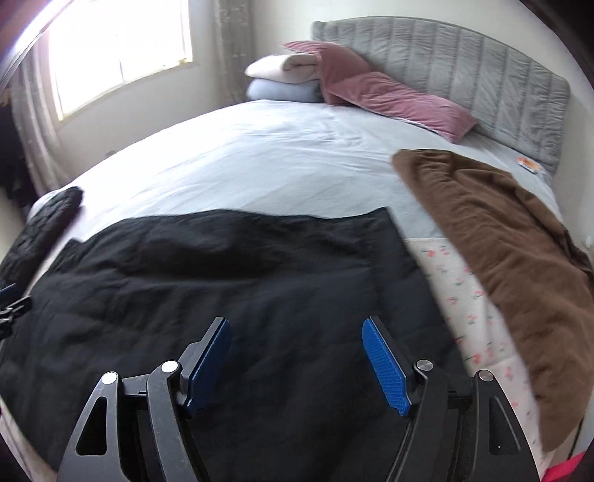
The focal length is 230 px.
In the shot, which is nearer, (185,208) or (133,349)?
(133,349)

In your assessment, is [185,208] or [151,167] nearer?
[185,208]

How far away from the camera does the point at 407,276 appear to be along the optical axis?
0.18 meters

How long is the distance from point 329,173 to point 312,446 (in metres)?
0.41

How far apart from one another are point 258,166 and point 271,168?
3.1 cm

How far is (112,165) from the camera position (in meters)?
0.59

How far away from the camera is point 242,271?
8.18 inches

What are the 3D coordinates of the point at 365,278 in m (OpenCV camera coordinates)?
(0.058, 0.016, 0.187)

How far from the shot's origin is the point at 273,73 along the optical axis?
961 mm

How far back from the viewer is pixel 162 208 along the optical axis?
0.34m

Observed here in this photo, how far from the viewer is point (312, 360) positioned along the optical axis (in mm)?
146

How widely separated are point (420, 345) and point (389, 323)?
0.03 metres

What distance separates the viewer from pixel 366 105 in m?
0.84

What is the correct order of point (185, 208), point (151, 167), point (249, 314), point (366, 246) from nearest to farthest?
point (249, 314)
point (366, 246)
point (185, 208)
point (151, 167)

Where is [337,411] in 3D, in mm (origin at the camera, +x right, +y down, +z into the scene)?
(25, 94, 117)

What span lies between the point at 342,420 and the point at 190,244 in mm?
206

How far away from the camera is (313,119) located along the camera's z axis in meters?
0.71
